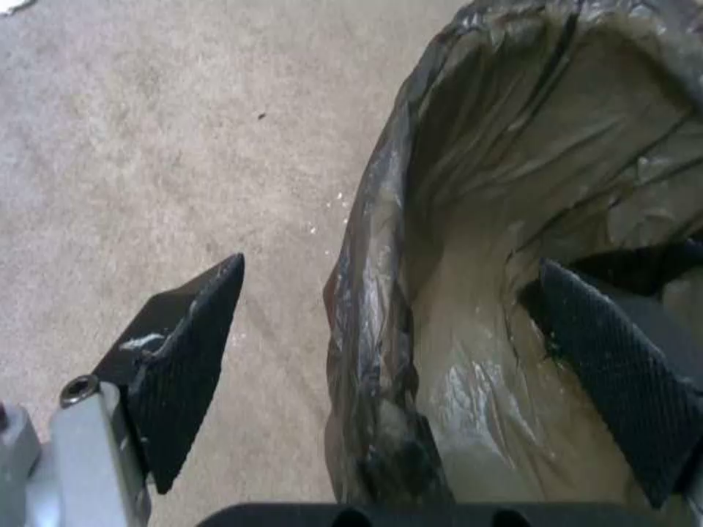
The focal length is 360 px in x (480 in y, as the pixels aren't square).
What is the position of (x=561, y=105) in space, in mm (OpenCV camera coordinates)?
(124, -74, 212)

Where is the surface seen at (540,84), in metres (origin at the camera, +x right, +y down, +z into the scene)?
(0.106, -0.080, 0.202)

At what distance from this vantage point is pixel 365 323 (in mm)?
112

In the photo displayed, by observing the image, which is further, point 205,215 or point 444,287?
point 205,215

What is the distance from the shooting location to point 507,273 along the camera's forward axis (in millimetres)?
311

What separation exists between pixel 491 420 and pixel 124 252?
0.37 m

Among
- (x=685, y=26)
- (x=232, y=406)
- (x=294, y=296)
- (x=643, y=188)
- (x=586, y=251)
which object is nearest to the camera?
(x=685, y=26)

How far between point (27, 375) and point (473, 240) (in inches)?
15.42

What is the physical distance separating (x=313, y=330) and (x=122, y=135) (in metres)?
0.28

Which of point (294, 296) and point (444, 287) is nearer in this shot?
point (444, 287)

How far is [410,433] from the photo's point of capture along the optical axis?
0.10 meters

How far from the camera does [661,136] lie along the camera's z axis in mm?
206

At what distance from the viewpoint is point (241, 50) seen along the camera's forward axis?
18.93 inches

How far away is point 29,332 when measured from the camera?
0.32m

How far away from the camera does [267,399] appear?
1.070 ft

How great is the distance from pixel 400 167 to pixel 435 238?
149 mm

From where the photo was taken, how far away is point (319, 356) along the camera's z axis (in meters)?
0.35

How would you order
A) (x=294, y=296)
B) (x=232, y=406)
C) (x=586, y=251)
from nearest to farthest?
(x=586, y=251) → (x=232, y=406) → (x=294, y=296)

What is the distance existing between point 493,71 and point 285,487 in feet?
0.91

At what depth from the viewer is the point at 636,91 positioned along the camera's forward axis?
0.20m

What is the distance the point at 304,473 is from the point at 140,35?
463 millimetres

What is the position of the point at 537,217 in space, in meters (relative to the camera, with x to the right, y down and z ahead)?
(0.141, -0.031, 0.273)

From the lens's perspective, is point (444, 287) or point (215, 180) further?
point (215, 180)
